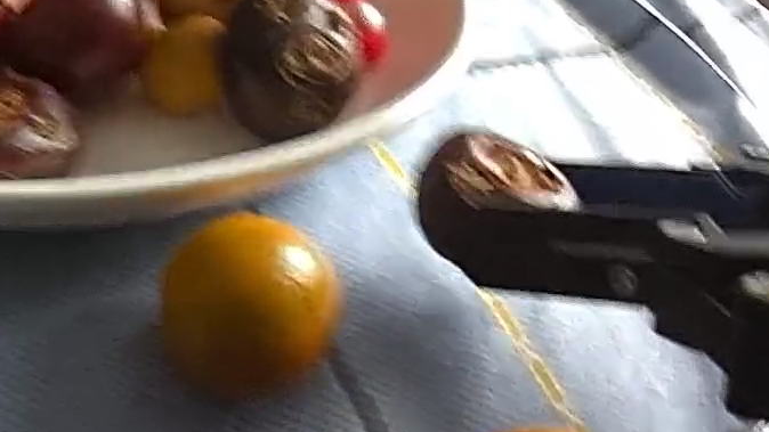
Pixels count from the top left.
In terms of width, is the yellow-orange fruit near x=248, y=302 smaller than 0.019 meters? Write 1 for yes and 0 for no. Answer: 0
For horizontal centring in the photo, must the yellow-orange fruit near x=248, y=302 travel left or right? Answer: right
